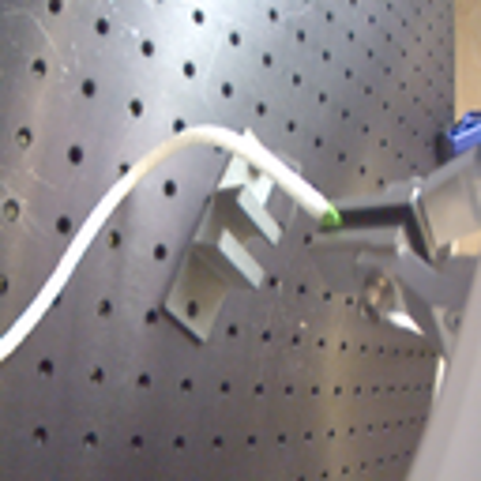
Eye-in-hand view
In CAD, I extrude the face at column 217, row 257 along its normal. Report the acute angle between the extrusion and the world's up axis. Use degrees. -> 87
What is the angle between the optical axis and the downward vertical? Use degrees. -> 35
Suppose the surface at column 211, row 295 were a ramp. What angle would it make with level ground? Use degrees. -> 2
